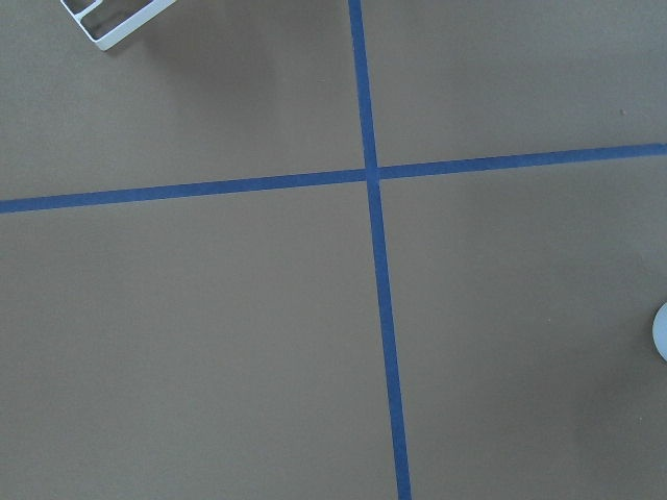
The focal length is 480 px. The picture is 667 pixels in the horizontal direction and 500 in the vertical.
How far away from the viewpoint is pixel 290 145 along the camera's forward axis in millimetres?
383

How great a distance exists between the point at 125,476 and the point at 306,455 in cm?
13.7

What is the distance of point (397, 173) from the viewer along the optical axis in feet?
1.256

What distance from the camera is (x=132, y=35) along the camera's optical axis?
38.8 cm

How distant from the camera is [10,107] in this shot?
38.3 cm

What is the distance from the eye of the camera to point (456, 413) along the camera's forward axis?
0.370 m

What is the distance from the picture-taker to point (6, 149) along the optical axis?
380mm

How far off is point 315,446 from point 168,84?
0.305 metres

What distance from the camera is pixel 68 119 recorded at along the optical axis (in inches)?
15.07

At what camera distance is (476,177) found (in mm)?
383

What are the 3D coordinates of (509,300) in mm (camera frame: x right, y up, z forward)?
(136, -37, 377)

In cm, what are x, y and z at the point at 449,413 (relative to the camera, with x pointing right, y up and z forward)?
(8.8, -12.3, 37.0)

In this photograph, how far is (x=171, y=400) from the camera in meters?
0.368

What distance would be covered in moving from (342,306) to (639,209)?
24.7cm

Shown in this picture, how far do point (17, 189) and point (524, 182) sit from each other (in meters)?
0.399

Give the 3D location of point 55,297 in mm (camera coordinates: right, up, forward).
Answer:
(-214, -34, 372)

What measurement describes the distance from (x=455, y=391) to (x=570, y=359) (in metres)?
0.092

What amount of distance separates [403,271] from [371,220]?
47 millimetres
